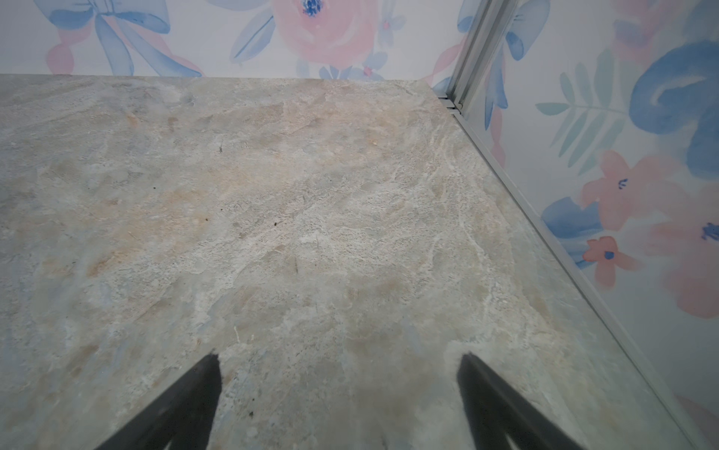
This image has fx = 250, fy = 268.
Along the viewing direction, how far away is point (629,408)?
A: 358 mm
B: 164 mm
B: 164 mm
Any idea how far point (390,181) is from point (629,408)?
A: 416 mm
B: 232 mm
B: 232 mm
camera to point (105,128) distance pls
A: 67 mm
B: 279 mm
C: 137 mm
B: 279 mm
does point (597,36) exceed 100 mm in distance from the camera
A: Yes
B: No
A: Yes
how far apart point (337,330) and point (597,36)
A: 365 mm
B: 717 mm
A: 365 mm
how far away is point (390,181) from the camera in this shot
A: 270 mm
B: 592 mm
A: 270 mm
Could you estimate how much farther point (580,27) is from the camera than point (337,330)?
A: 27 mm
B: 60 mm
C: 88 mm
D: 40 mm
C: 88 mm
For this image, determine the depth of point (434,131).
A: 333 mm
B: 837 mm
C: 528 mm
A: 333 mm
